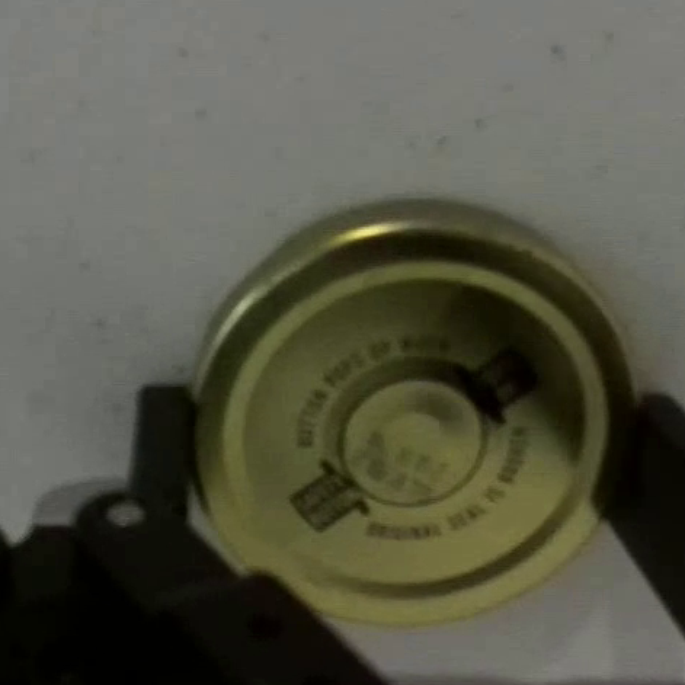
need width of the gold lid at 415,374
In centimetres, please.
6.0 cm
